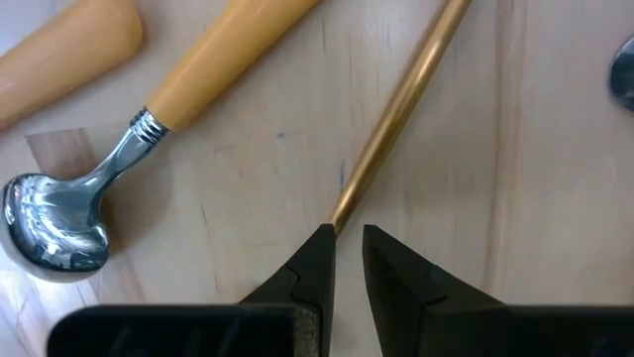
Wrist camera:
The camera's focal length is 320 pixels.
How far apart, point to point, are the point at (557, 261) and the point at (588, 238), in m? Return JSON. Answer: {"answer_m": 0.014}
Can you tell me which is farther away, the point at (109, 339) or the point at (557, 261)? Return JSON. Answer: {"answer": "point at (557, 261)"}
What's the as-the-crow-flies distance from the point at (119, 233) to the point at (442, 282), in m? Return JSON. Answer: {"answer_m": 0.118}
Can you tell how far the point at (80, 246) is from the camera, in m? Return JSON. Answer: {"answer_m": 0.115}
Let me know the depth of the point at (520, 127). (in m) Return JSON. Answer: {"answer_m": 0.107}
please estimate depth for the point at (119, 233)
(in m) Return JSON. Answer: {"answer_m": 0.124}
